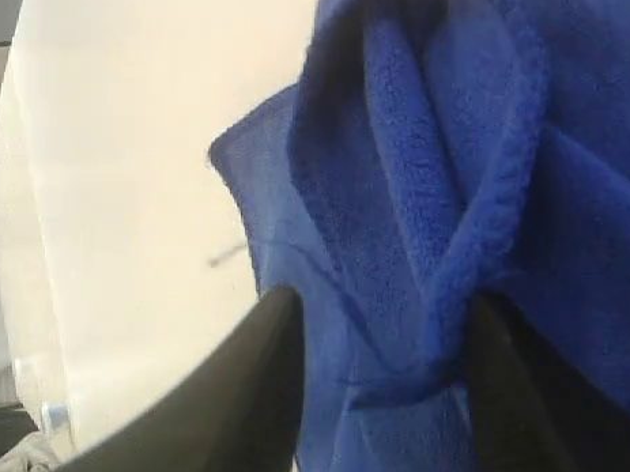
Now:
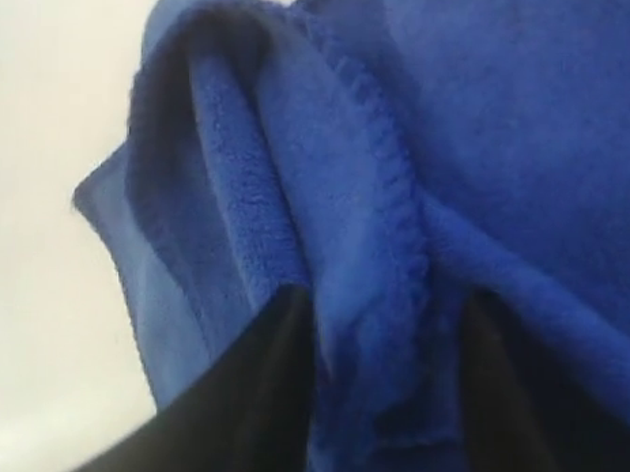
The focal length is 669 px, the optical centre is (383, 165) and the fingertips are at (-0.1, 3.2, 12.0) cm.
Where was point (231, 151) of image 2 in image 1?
[402, 114]
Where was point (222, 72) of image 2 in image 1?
[396, 36]
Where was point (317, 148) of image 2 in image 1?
[488, 118]
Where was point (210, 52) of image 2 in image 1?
[386, 15]
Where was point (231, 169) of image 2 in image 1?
[401, 131]
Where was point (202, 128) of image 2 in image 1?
[371, 90]
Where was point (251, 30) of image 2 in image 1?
out of view
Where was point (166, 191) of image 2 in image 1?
[322, 149]
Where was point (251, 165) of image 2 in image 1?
[420, 129]
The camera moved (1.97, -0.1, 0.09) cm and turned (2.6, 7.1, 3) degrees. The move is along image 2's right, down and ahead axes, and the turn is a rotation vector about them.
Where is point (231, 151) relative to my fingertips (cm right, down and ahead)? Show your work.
Same point in image 1: (402, 114)
Lens distortion: small
Corrected for the turn = (402, 114) rotated by (-2.6, -7.1, -3) degrees = (317, 146)
Disparity in x = 317 − 231 = 86 px
Pixels from centre = 317 − 383 = -66 px
Depth = (focal length × move right − pixels from centre × move ahead) ÷ disparity = (669 × 1.97 − (-66) × 0.09) ÷ 86 = (1317.93 − (-5.94)) ÷ 86 = 1323.87 ÷ 86 = 15.4 cm
Right of the camera = (x − centre x) × depth ÷ focal length = (231 − 383) × 15.4 ÷ 669 = -3.5 cm
Down from the camera = (y − centre y) × depth ÷ focal length = (151 − 165) × 15.4 ÷ 669 = -0.3 cm
Offset = (right, down, depth) − fingertips = (-3.5, -0.3, 15.4) − (-0.1, 3.2, 12.0) = (-3.4, -3.5, 3.4) cm
Between the fingers? no
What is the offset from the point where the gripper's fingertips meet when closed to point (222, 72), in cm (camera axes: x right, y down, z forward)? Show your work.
Same point in image 1: (396, 36)
Lens distortion: small
Corrected for the turn = (396, 36) rotated by (-2.6, -7.1, -3) degrees = (307, 68)
Disparity in x = 307 − 222 = 85 px
Pixels from centre = 307 − 383 = -76 px
Depth = (focal length × move right − pixels from centre × move ahead) ÷ disparity = (669 × 1.97 − (-76) × 0.09) ÷ 85 = (1317.93 − (-6.84)) ÷ 85 = 1324.77 ÷ 85 = 15.6 cm
Right of the camera = (x − centre x) × depth ÷ focal length = (222 − 383) × 15.6 ÷ 669 = -3.8 cm
Down from the camera = (y − centre y) × depth ÷ focal length = (72 − 165) × 15.6 ÷ 669 = -2.2 cm
Offset = (right, down, depth) − fingertips = (-3.8, -2.2, 15.6) − (-0.1, 3.2, 12.0) = (-3.7, -5.4, 3.6) cm
Between the fingers? no
